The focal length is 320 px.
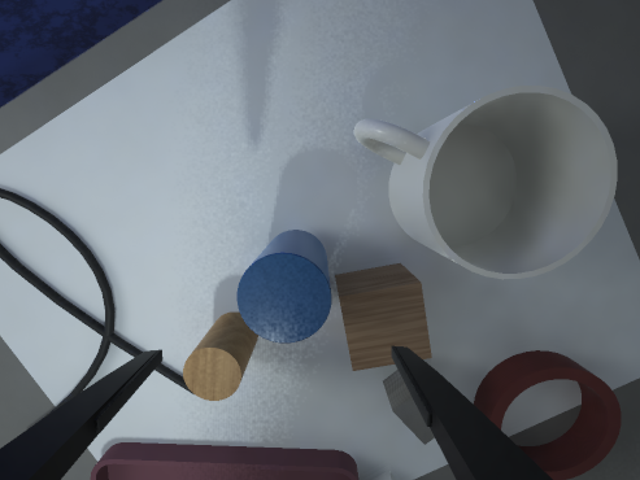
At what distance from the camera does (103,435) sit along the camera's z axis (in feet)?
0.87

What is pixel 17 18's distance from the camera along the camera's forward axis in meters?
0.52

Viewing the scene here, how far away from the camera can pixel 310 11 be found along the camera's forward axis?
0.703 feet

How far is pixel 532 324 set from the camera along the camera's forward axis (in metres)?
0.25

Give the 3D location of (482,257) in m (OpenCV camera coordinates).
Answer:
(0.098, 0.011, 0.200)

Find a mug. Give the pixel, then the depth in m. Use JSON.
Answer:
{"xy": [501, 180], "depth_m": 0.229}

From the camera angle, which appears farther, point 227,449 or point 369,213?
point 227,449

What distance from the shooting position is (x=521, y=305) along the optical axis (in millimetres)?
248

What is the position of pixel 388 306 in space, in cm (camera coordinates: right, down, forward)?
(4.1, 4.0, 19.5)

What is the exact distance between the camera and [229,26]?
215mm

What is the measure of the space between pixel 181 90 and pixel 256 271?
0.15 m

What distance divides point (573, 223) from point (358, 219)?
0.12m

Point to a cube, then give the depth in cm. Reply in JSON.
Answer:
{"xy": [382, 314], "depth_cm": 19.6}

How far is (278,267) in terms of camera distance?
155 millimetres

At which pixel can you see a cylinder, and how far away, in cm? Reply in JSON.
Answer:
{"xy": [287, 288], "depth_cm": 15.6}

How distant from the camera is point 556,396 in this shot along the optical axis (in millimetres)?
260

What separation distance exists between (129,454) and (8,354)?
12.6cm

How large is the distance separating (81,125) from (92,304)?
0.13 m
